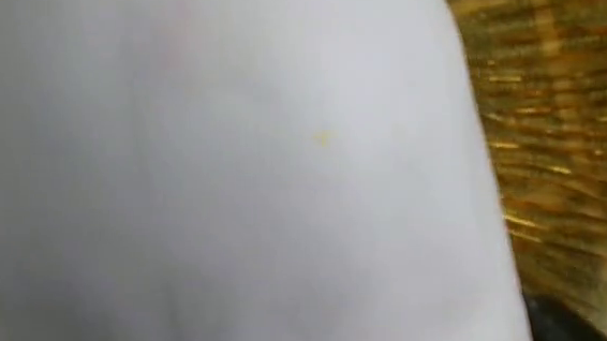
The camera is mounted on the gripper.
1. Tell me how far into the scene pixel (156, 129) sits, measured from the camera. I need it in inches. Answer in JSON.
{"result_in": 2.7}
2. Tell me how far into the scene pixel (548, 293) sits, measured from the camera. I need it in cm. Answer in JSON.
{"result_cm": 18.8}
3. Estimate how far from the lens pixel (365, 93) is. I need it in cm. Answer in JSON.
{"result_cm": 7.4}
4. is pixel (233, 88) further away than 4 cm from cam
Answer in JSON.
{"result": true}
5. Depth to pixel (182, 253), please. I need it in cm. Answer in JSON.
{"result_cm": 7.0}
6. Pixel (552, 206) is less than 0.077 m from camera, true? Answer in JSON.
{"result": false}
